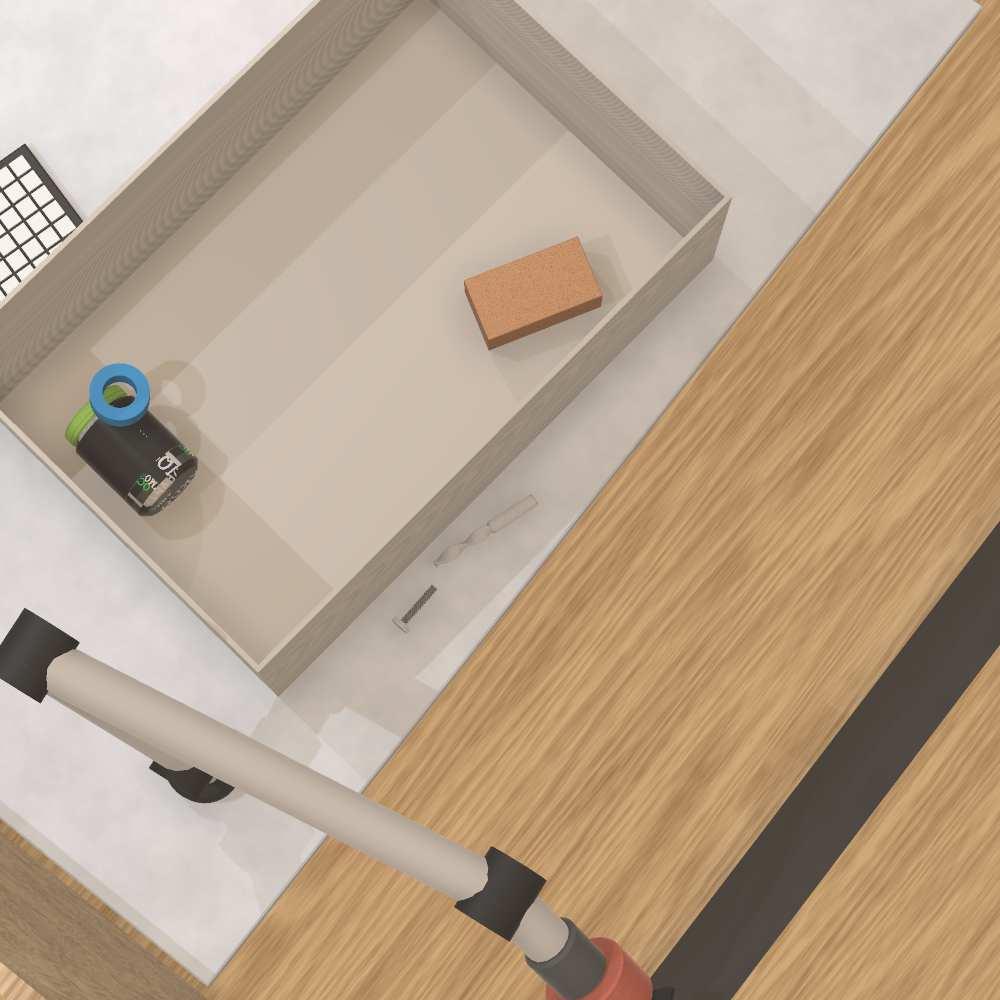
The bolt near x=414, y=610 and the box near x=533, y=293 sit about 0.32 m from each other.
The point at x=289, y=559 and the point at x=385, y=640 sit about 0.12 m from each other.
The jar near x=133, y=455 and the point at x=450, y=605 sit about 0.33 m from each other.
The point at x=542, y=974 and the point at x=595, y=167 sit about 0.83 m from each other.
The point at x=55, y=389 and the point at x=328, y=543 sit about 0.31 m from each other.
The bolt near x=414, y=610 lies at roughly 2.55 m from the camera.
The depth of the box near x=533, y=293 is 2.57 m.
